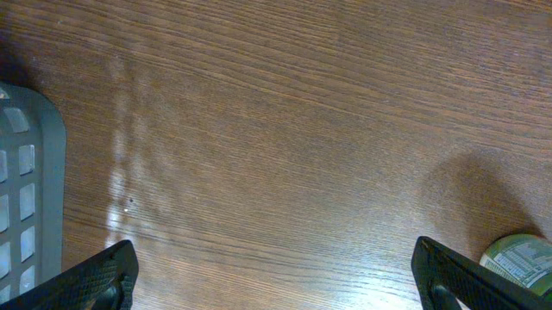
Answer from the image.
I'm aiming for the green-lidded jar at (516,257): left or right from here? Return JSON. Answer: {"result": "right"}
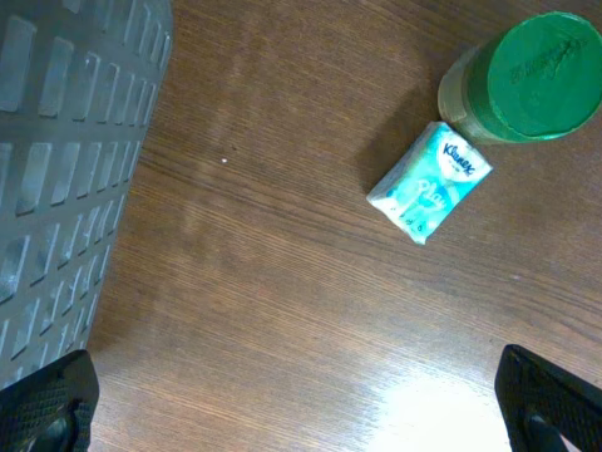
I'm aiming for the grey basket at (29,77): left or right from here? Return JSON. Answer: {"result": "left"}
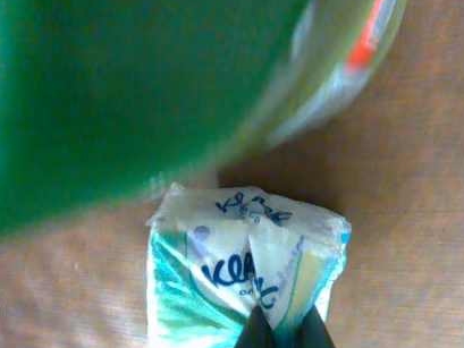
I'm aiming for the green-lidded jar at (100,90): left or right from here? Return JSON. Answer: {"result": "left"}
